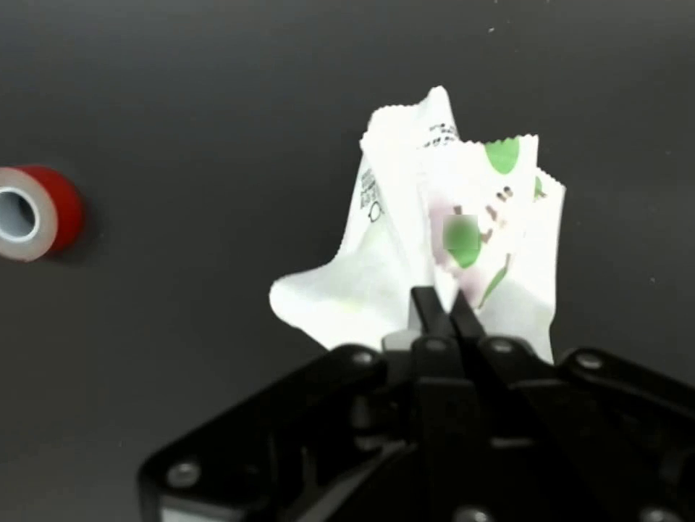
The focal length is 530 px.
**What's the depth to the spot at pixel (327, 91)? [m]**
0.279 m

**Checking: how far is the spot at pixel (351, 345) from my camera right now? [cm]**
12.4 cm

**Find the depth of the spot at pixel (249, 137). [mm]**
290 mm

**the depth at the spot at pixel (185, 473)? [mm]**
85 mm

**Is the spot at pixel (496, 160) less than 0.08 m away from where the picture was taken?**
No

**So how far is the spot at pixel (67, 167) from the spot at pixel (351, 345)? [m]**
0.253 m

